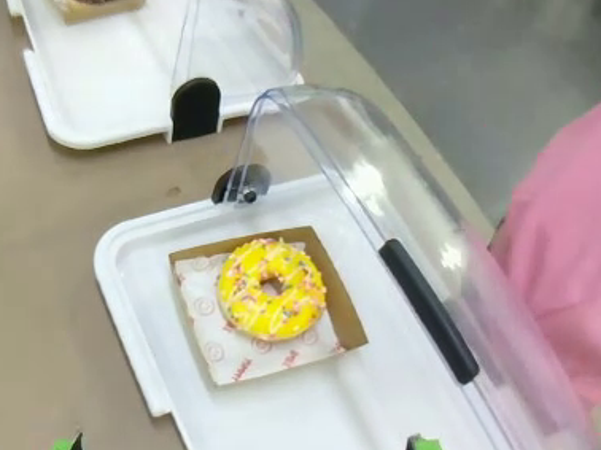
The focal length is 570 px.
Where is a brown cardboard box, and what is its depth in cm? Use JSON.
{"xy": [350, 334], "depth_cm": 49.2}
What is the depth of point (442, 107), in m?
2.126
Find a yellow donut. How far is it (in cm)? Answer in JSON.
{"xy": [272, 318], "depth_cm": 48.1}
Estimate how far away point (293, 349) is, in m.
0.497
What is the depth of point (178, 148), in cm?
60.7
